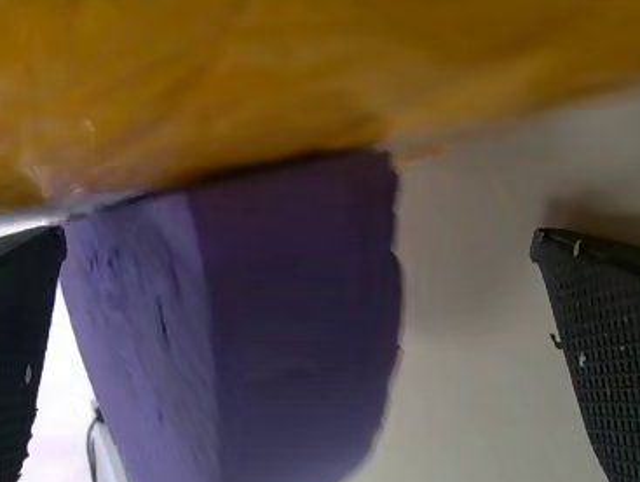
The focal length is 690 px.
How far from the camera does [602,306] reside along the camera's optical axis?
0.086m

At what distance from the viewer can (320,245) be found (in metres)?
0.076

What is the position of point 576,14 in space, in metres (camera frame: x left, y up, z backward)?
(-0.022, 0.019, -0.060)

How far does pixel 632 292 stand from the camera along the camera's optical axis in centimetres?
8.0

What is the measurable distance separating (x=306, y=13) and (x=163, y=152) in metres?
0.021

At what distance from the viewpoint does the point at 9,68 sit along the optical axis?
5.2 centimetres

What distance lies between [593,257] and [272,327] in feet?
0.131

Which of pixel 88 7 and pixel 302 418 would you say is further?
pixel 302 418

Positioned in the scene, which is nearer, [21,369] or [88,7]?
[88,7]

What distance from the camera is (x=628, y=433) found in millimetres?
85

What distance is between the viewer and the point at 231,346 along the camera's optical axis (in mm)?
75

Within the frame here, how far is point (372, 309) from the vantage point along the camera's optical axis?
86mm

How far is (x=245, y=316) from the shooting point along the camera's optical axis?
0.242 ft

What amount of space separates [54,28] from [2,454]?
49 mm

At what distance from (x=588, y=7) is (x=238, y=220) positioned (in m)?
0.037

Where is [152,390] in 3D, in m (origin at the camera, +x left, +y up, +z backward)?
(0.024, -0.021, -0.098)

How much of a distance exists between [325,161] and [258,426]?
33 mm

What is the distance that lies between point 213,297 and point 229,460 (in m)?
0.024

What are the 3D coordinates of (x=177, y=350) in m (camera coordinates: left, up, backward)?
(0.018, -0.013, -0.084)

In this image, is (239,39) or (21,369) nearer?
(239,39)

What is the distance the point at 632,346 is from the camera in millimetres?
82
